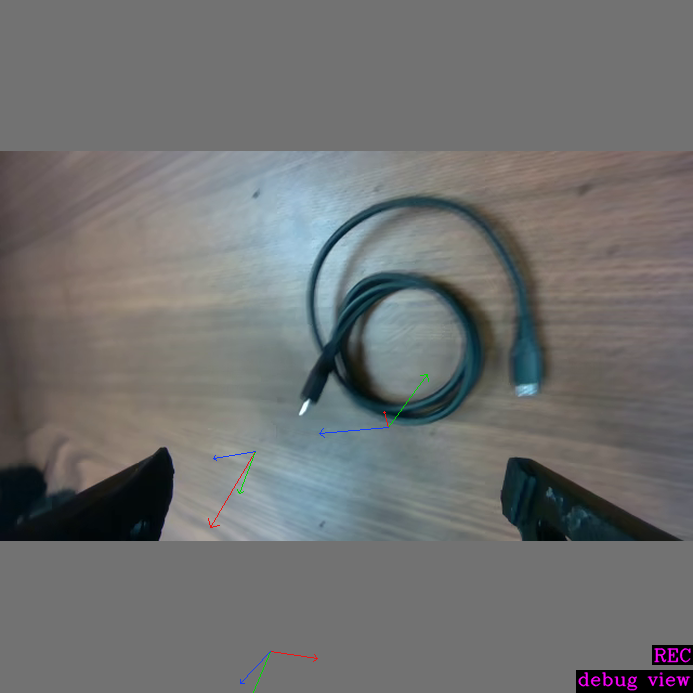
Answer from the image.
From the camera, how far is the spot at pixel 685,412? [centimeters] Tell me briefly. Approximately 16.8 centimeters.
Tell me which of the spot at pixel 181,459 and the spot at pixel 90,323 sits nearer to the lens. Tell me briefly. The spot at pixel 181,459, it seems.
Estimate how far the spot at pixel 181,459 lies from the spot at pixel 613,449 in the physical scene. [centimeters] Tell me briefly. Best guess: 39.3 centimeters.
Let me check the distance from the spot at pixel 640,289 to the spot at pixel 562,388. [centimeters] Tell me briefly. About 6.1 centimeters.
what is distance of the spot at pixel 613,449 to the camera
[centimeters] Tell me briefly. Approximately 18.5 centimeters.
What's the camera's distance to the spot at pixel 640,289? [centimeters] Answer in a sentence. That's 17.0 centimeters.
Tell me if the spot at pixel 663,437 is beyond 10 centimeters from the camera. Yes.
